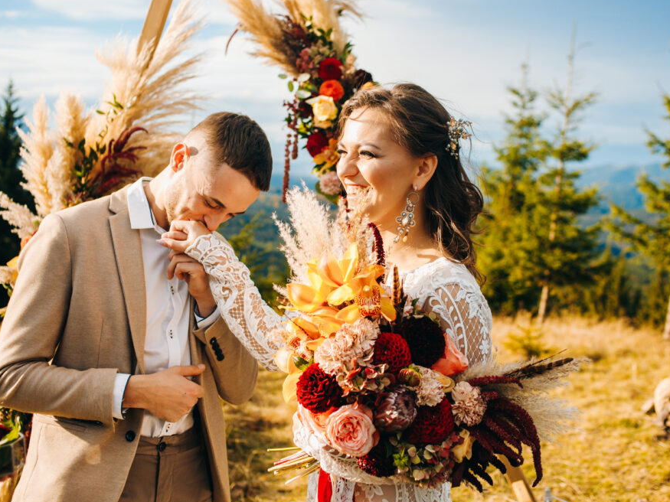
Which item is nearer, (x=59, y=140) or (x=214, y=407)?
(x=214, y=407)

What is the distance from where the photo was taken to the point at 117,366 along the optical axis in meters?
1.85

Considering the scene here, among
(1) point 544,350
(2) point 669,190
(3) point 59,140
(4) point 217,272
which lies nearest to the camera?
(4) point 217,272

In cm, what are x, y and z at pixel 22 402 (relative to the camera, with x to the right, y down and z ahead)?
(-111, 54, 168)

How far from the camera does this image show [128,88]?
9.18 feet

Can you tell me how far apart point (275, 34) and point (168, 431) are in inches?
112

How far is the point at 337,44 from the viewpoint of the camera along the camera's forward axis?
11.9 ft

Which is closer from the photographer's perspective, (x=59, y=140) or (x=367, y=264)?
(x=367, y=264)

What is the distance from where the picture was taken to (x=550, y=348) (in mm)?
9061

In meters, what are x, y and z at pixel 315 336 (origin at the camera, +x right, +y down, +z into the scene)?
(-0.06, 0.29, 1.62)

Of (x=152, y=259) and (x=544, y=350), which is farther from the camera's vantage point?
(x=544, y=350)

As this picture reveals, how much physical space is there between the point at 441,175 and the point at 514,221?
1352 cm

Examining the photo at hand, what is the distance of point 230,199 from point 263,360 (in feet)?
2.27

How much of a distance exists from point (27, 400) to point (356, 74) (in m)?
2.98

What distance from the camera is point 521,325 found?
1135 centimetres

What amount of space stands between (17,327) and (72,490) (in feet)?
2.01

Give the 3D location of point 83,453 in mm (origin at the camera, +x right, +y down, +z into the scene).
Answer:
(-925, 743, 1751)

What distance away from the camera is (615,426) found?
660 centimetres

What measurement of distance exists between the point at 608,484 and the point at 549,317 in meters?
8.73

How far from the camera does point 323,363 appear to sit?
1484 mm

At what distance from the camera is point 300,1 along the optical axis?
3601 mm

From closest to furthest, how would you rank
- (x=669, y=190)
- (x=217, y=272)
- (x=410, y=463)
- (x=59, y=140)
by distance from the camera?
(x=410, y=463), (x=217, y=272), (x=59, y=140), (x=669, y=190)

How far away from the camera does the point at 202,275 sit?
6.55ft
